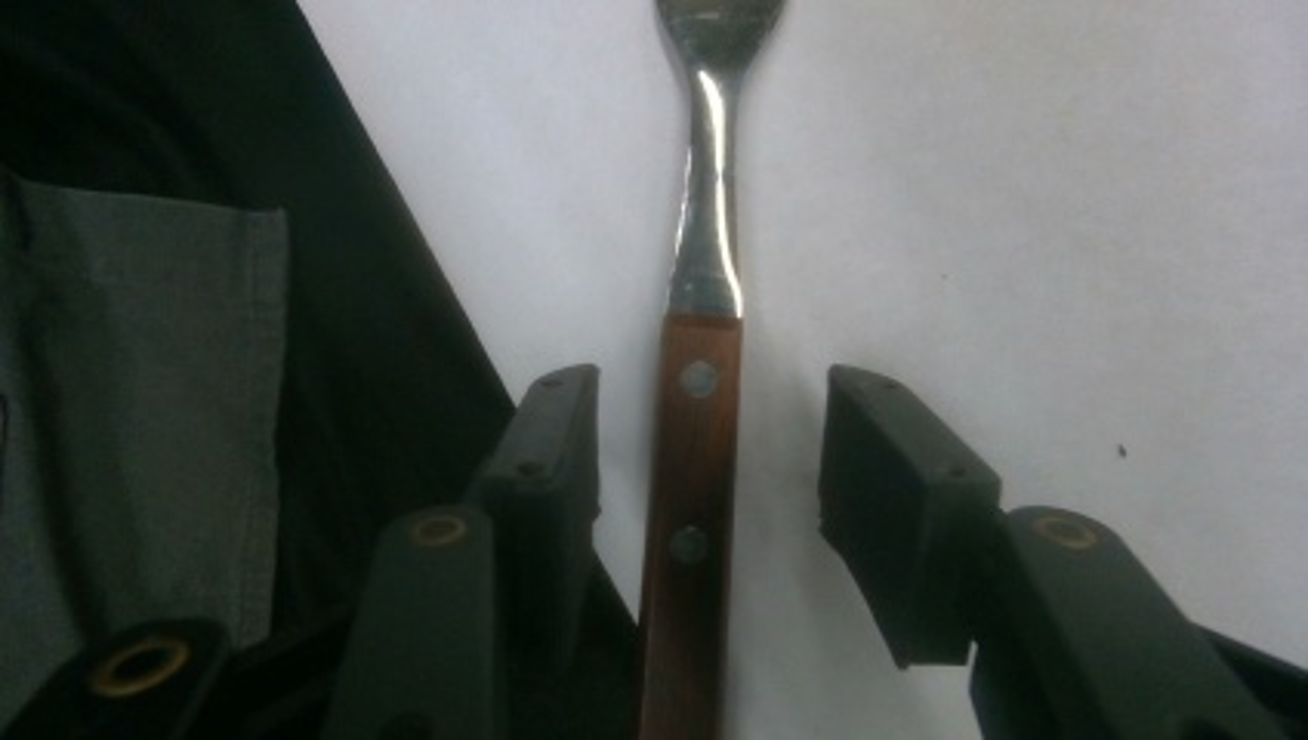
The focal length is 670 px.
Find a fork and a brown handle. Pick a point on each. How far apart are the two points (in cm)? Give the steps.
Fork: pixel (704, 319), depth: about 11.6 cm
Brown handle: pixel (689, 534), depth: about 11.7 cm
Gap in the image plane: about 3.8 cm
Depth gap = 11.7 - 11.6 = 0.1 cm
Total distance = sqrt(gap in the image plane^2 + depth gap^2) = sqrt(3.8^2 + 0.1^2) = 3.8 cm
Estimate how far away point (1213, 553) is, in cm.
11.5
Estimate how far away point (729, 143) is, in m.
0.12
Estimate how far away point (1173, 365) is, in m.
0.11
